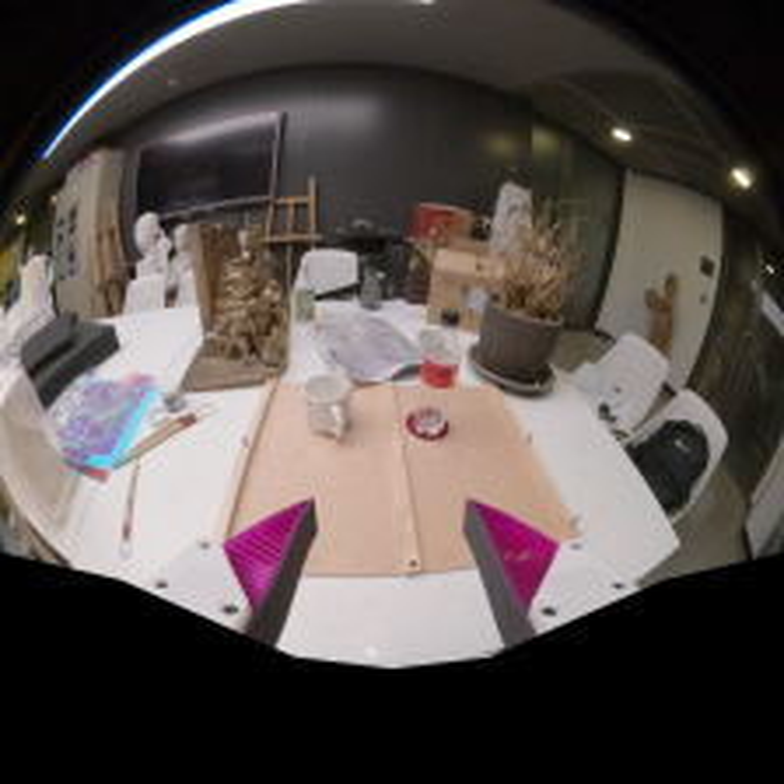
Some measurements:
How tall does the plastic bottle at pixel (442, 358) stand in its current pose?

Roughly 9.1 inches.

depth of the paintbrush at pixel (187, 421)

Roughly 21.0 inches.

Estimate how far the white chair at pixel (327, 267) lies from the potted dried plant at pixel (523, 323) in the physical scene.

Roughly 58.0 inches.

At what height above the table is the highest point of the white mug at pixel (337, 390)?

Roughly 3.5 inches.

